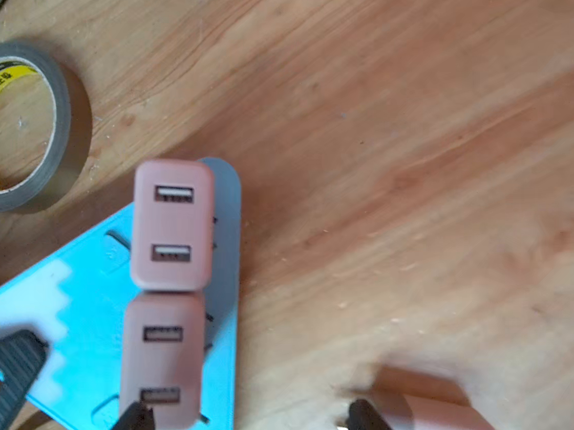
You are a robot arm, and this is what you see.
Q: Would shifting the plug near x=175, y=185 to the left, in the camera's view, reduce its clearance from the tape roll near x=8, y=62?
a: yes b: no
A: a
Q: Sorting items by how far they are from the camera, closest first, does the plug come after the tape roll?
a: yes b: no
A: b
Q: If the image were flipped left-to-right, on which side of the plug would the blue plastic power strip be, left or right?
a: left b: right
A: b
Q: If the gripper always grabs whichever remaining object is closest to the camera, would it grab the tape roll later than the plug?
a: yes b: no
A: a
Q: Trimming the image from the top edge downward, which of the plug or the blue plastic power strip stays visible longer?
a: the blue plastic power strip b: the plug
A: a
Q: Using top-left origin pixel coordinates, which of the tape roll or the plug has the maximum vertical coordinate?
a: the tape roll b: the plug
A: b
